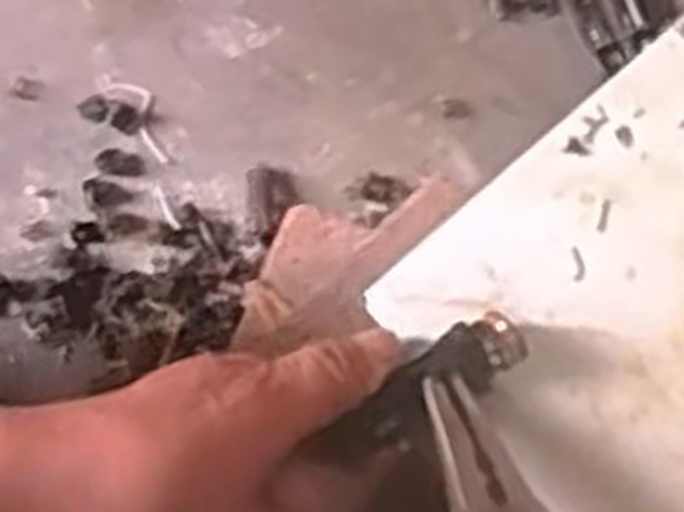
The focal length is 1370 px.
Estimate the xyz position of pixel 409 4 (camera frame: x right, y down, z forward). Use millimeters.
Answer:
(43, -165, 910)

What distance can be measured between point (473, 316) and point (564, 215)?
0.04 metres

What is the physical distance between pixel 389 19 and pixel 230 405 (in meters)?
0.57

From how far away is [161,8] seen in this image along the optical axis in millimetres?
882

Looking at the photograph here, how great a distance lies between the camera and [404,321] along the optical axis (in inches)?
16.54

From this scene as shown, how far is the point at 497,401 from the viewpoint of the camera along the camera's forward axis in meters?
0.42

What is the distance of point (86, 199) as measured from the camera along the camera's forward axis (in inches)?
33.20

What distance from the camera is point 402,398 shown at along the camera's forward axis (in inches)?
15.85

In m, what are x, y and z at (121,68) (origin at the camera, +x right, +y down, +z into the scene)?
(-0.141, -0.121, 0.869)

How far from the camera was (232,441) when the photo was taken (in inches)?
14.55

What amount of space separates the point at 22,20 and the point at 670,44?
52.1cm

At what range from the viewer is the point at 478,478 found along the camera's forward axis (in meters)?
0.38

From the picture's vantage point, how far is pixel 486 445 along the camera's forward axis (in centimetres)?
39.1

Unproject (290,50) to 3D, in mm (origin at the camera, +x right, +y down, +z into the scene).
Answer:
(-33, -134, 890)

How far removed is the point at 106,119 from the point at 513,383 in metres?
0.49

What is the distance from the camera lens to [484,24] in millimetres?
913

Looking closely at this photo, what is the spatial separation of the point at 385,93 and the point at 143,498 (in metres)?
0.57
